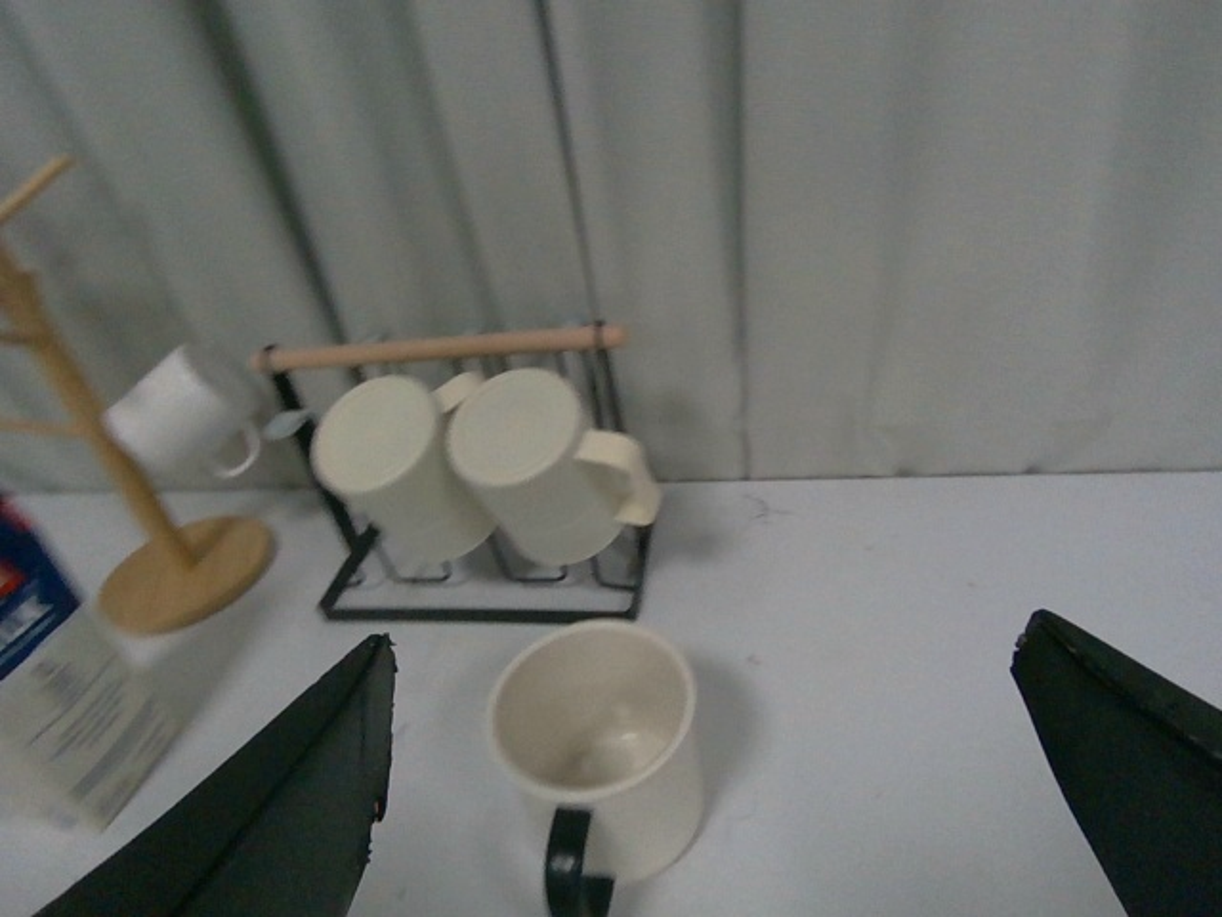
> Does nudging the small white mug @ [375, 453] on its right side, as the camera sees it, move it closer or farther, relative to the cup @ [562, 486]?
Farther.
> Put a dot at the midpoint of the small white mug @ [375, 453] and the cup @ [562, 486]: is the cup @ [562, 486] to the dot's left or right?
Right.
